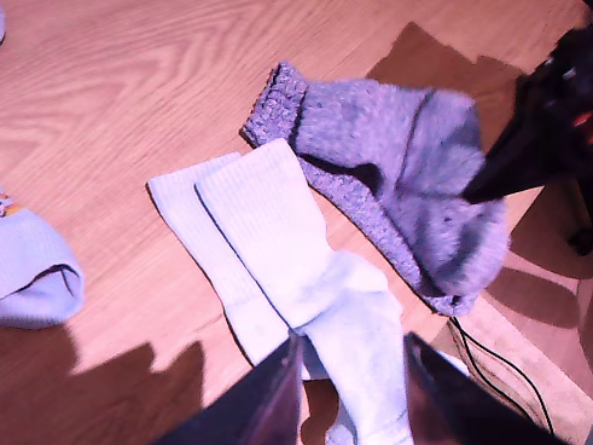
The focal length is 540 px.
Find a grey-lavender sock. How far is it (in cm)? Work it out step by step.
Location: (390, 152)
Opposite edges: (318, 82), (505, 252)
Size in pixels = √((505 − 318)² + (252 − 82)²) = 253 px
Actual size ≈ 18.1 cm
Distance from the camera = focal length × actual size / size in pixels = 540 × 18.1 / 253 = 38.6 cm
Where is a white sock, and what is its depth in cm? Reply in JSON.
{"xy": [331, 295], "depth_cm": 35.1}
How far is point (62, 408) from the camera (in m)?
0.281
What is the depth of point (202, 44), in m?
0.423
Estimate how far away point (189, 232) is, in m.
0.344
